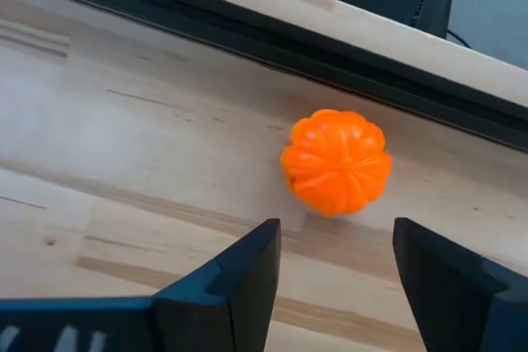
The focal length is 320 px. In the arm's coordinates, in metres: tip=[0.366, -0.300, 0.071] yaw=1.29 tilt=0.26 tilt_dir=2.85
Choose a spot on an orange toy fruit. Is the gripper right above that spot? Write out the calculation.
Orange toy fruit: pixel (336, 161)
Spot straight below the gripper: (332, 208)
Error right in the image: about 0.002 m
Error up in the image: about 0.022 m
Image right, in the arm's axes = (cos(yaw), sin(yaw)) = (cos(1.29), sin(1.29)) = (0.277, 0.961)
Image up, in the arm's axes = (-sin(yaw), cos(yaw)) = (-0.961, 0.277)
Move = error right * image right + error up * image up = 0.002 * (0.277, 0.961) + 0.022 * (-0.961, 0.277) = (-0.021, 0.008) m
Target = tip + move = (0.366, -0.300) + (-0.021, 0.008) = (0.345, -0.292) m
Length of the move = sqrt((-0.021)^2 + 0.008^2) = 0.022 m
Lined up (within 0.02 m)? 0.022 >= 0.02, so no
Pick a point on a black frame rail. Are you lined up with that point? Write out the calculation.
Black frame rail: pixel (383, 72)
Spot straight below the gripper: (332, 208)
Error right in the image: about 0.029 m
Error up in the image: about 0.070 m
Image right, in the arm's axes = (cos(yaw), sin(yaw)) = (cos(1.29), sin(1.29)) = (0.277, 0.961)
Image up, in the arm's axes = (-sin(yaw), cos(yaw)) = (-0.961, 0.277)
Move = error right * image right + error up * image up = 0.029 * (0.277, 0.961) + 0.070 * (-0.961, 0.277) = (-0.059, 0.047) m
Target = tip + move = (0.366, -0.300) + (-0.059, 0.047) = (0.307, -0.253) m
Length of the move = sqrt((-0.059)^2 + 0.047^2) = 0.075 m
Lined up (within 0.02 m)? 0.075 >= 0.02, so no
